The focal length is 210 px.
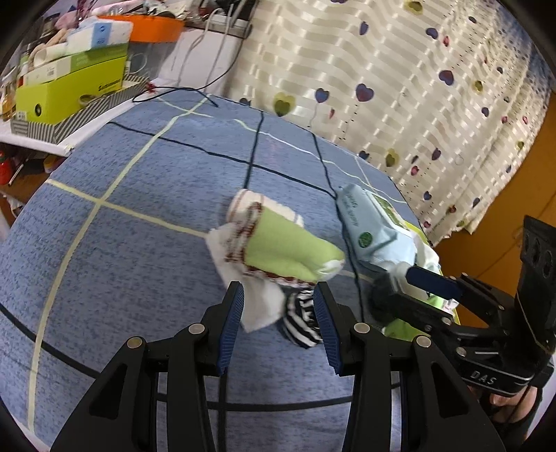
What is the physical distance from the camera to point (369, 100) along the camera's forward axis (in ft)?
1.862

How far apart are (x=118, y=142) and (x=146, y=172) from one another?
3.62 inches

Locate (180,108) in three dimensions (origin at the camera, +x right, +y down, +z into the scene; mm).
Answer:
(-205, -265, 365)

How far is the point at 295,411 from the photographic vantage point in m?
0.136

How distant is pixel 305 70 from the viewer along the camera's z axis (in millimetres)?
469

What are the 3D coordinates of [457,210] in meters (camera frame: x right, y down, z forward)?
(0.922, -0.116, 0.790)

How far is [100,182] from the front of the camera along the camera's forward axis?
18.4cm

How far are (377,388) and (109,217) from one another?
0.801 feet

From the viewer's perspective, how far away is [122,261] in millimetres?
154

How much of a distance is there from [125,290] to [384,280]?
285mm

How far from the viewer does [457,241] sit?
0.858 meters

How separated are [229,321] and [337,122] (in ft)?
2.417

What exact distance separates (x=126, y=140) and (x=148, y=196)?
13.1 cm

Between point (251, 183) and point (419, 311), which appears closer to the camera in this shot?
point (419, 311)

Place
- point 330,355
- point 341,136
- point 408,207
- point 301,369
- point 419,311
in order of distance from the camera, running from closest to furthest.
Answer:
point 330,355
point 419,311
point 301,369
point 408,207
point 341,136

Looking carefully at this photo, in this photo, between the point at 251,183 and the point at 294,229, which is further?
the point at 251,183

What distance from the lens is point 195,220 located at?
21.8 centimetres

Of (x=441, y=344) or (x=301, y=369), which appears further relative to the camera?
(x=301, y=369)

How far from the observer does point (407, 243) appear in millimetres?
273

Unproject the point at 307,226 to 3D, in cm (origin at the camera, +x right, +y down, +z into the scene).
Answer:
(4.3, -0.9, 29.7)

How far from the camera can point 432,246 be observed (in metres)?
0.954

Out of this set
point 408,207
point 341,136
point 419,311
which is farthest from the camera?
point 341,136
